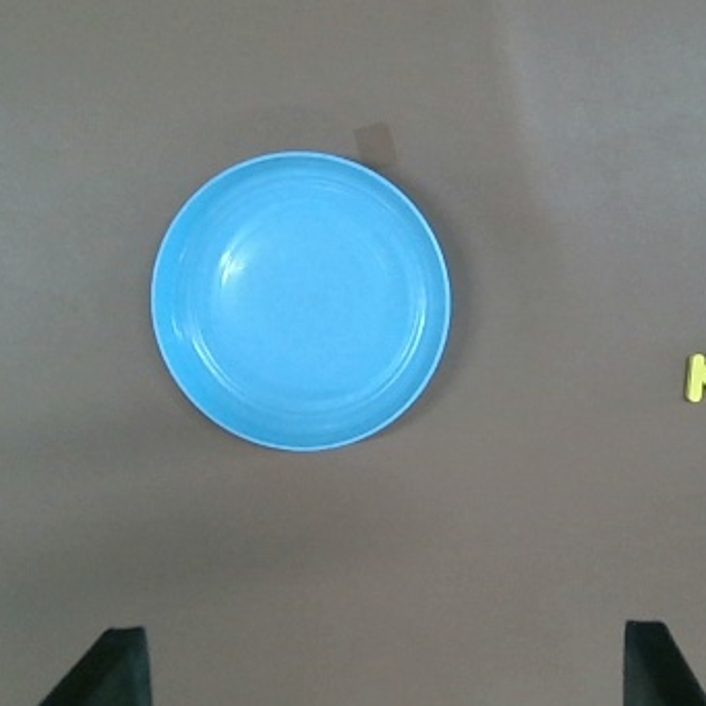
What move do the gripper fingers need, in their own frame, to reach the blue plate at column 299, row 301?
Answer:
To get to the blue plate at column 299, row 301: 88 mm to the left, 52 mm up and 392 mm forward.
